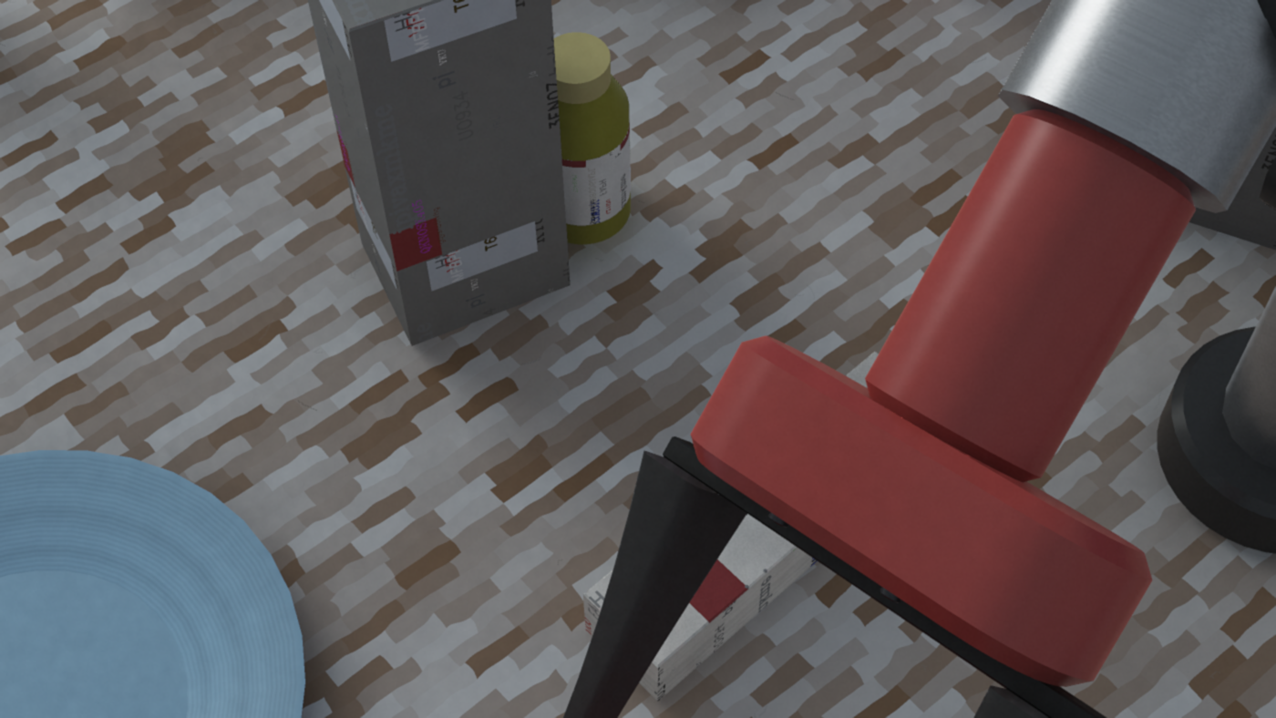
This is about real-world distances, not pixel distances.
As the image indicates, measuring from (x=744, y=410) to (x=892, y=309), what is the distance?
431mm

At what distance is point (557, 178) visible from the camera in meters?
0.78

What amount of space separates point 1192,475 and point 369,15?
15.17 inches

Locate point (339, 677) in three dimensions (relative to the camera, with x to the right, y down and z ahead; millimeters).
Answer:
(-122, 130, 745)

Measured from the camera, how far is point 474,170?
2.477 ft

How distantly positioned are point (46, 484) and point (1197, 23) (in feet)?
1.82

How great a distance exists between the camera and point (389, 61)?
0.68 metres

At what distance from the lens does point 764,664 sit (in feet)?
2.45

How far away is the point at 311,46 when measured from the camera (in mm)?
936

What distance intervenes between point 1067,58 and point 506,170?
0.40 meters

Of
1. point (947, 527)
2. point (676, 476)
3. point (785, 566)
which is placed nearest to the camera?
point (947, 527)

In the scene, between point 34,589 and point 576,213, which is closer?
point 34,589

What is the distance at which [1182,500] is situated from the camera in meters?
0.78

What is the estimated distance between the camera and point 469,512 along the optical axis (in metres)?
0.79

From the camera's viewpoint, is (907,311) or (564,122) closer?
(907,311)

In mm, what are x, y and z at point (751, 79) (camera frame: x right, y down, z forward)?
(57, -141, 922)

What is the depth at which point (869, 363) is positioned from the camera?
786 millimetres

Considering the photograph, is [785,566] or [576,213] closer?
[785,566]

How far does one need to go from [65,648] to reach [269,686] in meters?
0.09

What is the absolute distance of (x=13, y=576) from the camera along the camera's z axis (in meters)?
0.77

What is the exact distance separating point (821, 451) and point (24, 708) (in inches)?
17.72

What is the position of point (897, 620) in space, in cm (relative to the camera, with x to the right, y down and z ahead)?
(10.7, 10.8, 75.7)

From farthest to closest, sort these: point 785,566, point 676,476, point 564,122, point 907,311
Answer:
point 564,122 → point 785,566 → point 676,476 → point 907,311
